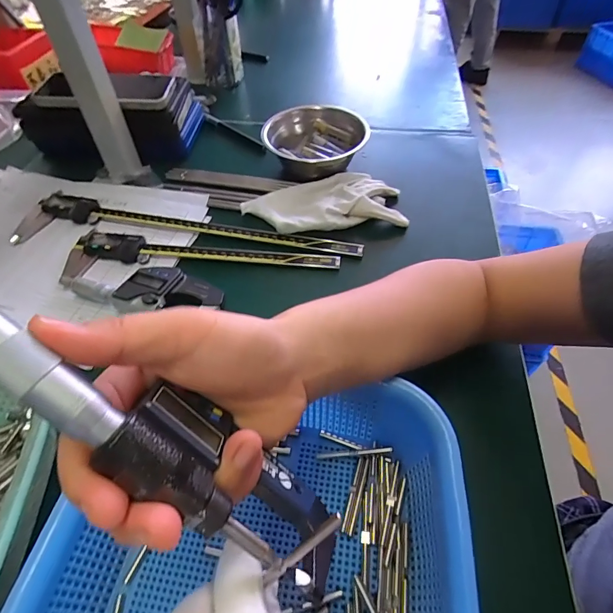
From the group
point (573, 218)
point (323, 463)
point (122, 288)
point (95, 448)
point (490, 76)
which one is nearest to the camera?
point (95, 448)

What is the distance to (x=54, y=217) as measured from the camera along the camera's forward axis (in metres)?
0.458

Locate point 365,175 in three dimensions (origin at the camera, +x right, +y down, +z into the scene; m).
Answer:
(0.072, -0.159, 0.489)

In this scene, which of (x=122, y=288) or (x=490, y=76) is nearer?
(x=122, y=288)

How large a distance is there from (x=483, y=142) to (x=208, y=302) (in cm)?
182.5

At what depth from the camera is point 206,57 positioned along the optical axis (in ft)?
2.087

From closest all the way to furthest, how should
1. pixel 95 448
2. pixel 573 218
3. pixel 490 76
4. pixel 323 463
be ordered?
pixel 95 448, pixel 323 463, pixel 573 218, pixel 490 76

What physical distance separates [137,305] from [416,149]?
410mm

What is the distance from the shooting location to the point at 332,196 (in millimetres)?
452

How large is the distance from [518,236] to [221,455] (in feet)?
3.525

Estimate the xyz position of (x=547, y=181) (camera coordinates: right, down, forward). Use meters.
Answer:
(1.001, -0.522, 1.673)

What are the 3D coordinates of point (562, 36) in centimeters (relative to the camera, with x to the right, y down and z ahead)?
(136.5, -143.8, 214.7)

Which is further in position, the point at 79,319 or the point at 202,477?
the point at 79,319

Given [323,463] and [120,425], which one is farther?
[323,463]

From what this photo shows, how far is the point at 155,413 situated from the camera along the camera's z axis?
151mm

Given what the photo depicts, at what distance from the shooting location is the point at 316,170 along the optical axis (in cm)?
48.4

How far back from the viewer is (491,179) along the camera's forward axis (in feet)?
4.998

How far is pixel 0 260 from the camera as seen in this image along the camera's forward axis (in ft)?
1.381

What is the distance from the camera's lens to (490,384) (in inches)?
13.93

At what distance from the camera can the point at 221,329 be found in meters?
0.167

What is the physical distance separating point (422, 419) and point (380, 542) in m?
0.082

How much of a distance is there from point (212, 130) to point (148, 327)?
0.501m

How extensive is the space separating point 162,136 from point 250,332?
41.7 centimetres
